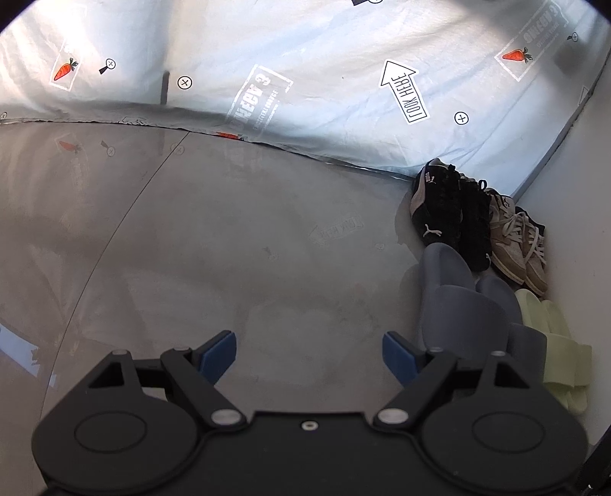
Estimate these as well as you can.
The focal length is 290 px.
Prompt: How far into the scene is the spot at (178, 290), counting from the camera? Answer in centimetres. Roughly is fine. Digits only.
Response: 26

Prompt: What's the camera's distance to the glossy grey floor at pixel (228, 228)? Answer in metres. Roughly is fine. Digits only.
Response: 0.33

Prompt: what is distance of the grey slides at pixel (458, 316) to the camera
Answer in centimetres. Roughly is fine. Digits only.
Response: 27

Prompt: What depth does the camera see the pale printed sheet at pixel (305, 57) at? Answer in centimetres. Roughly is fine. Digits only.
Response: 40

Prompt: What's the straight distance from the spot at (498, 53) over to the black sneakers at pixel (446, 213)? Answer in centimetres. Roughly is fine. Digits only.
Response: 35

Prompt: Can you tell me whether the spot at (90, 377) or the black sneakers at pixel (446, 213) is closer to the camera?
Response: spot at (90, 377)

